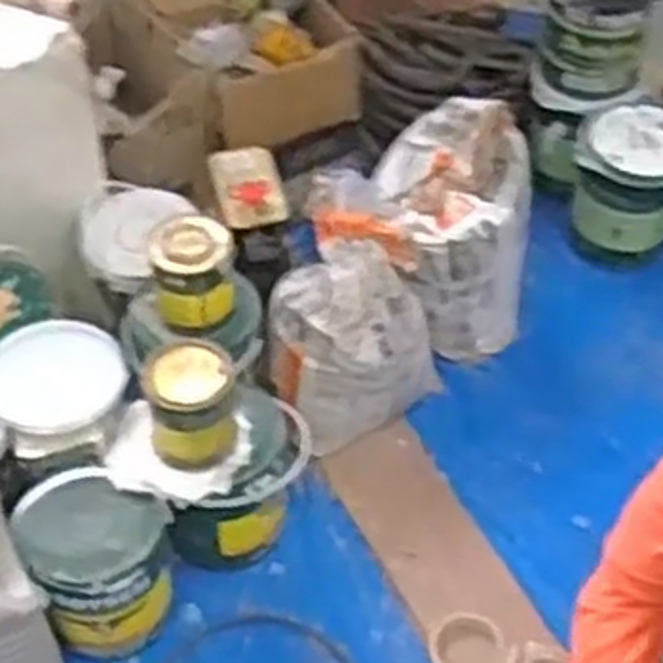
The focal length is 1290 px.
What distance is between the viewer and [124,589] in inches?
59.48

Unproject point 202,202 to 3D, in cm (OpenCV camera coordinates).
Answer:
(-20.8, -20.8, 208.6)

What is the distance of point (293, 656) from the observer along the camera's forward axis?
1.637 meters

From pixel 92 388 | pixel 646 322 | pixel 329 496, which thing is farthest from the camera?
pixel 646 322

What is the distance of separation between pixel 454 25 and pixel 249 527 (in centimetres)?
100.9

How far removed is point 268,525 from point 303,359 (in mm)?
230

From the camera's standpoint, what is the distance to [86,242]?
1800mm

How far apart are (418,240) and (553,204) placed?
1.351 feet

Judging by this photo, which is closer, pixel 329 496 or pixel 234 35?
pixel 329 496

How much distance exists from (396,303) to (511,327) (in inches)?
12.32

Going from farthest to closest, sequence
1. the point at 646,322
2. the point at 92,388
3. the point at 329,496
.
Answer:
the point at 646,322 > the point at 329,496 > the point at 92,388

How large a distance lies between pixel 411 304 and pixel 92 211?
0.475 meters

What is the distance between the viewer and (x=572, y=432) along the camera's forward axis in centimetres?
187.3

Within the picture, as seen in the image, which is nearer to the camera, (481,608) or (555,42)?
(481,608)

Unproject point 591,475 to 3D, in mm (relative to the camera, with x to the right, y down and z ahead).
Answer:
(369, 205, 1824)

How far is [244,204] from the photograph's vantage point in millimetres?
1818

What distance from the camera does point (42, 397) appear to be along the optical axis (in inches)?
63.61

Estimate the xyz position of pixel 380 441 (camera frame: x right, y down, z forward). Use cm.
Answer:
(7.0, 15.6, 182.1)

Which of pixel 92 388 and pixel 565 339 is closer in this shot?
pixel 92 388

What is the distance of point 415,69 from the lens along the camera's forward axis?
206.7 centimetres

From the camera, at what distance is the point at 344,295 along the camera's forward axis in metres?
1.677

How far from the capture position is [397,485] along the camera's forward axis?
1776 millimetres

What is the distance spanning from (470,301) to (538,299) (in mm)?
172
